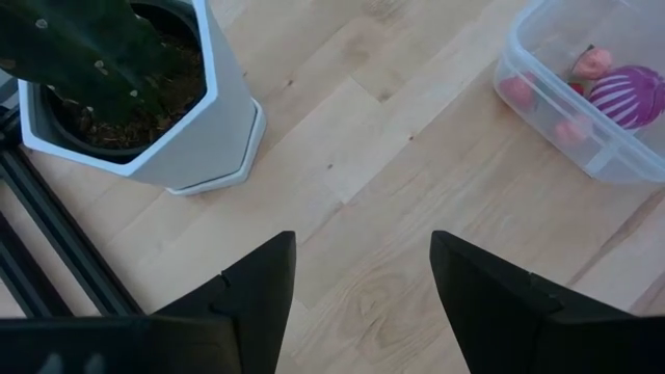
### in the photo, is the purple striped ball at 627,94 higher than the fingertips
Yes.

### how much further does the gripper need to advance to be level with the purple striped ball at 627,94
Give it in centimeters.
Roughly 19.6 cm.

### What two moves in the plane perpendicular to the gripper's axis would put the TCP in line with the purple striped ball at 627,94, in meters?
The sideways and vertical offset from the gripper's axis to the purple striped ball at 627,94 is 0.235 m to the right and 0.036 m up.

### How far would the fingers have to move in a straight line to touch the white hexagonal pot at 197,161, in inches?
About 7.5 in straight-line.

